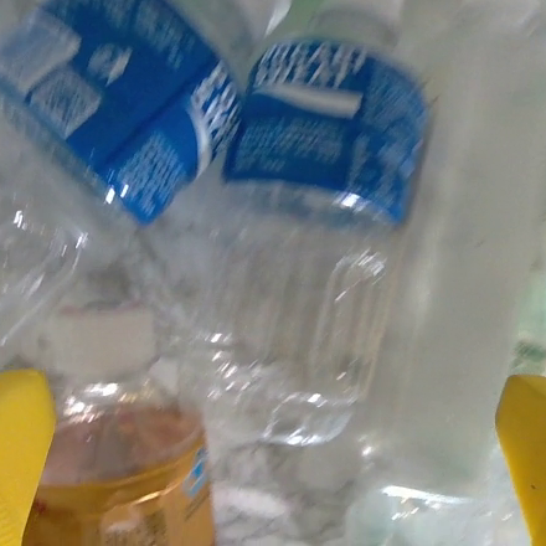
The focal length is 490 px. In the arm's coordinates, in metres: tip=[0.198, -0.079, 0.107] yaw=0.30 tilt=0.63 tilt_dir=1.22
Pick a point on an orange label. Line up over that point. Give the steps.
Orange label: pixel (160, 508)
Spot straight below the gripper: (173, 316)
Gap right in the image ≈ -0.014 m
Gap up in the image ≈ -0.044 m
Image right, in the arm's axes = (cos(yaw), sin(yaw)) = (cos(0.30), sin(0.30)) = (0.955, 0.296)
Image up, in the arm's axes = (-sin(yaw), cos(yaw)) = (-0.296, 0.955)
Move = gap right * image right + gap up * image up = -0.014 * (0.955, 0.296) + (-0.044) * (-0.296, 0.955) = (0.000, -0.046) m
Target = tip + move = (0.198, -0.079) + (0.000, -0.046) = (0.198, -0.125) m
Distance to move = sqrt(0.000^2 + (-0.046)^2) = 0.046 m
Lined up before the move (within 0.02 m)? 0.046 >= 0.02, so no
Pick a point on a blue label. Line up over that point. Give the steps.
Blue label: pixel (334, 117)
Spot straight below the gripper: (173, 316)
Gap right in the image ≈ 0.036 m
Gap up in the image ≈ 0.066 m
Image right, in the arm's axes = (cos(yaw), sin(yaw)) = (cos(0.30), sin(0.30)) = (0.955, 0.296)
Image up, in the arm's axes = (-sin(yaw), cos(yaw)) = (-0.296, 0.955)
Move = gap right * image right + gap up * image up = 0.036 * (0.955, 0.296) + 0.066 * (-0.296, 0.955) = (0.015, 0.074) m
Target = tip + move = (0.198, -0.079) + (0.015, 0.074) = (0.213, -0.005) m
Distance to move = sqrt(0.015^2 + 0.074^2) = 0.076 m
Lined up before the move (within 0.02 m)? 0.076 >= 0.02, so no
